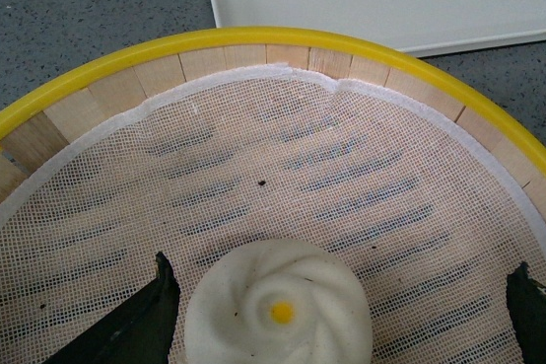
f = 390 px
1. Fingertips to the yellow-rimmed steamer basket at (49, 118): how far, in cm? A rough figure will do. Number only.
12
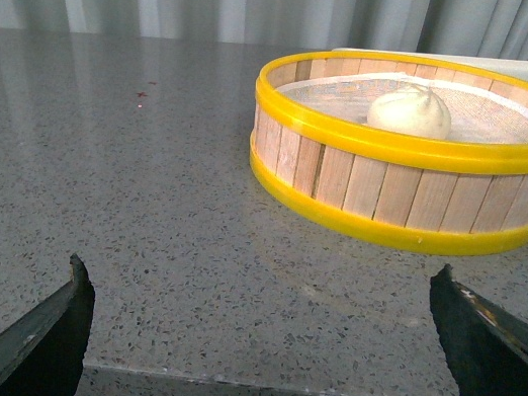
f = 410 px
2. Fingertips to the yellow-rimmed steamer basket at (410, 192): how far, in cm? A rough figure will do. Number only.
15
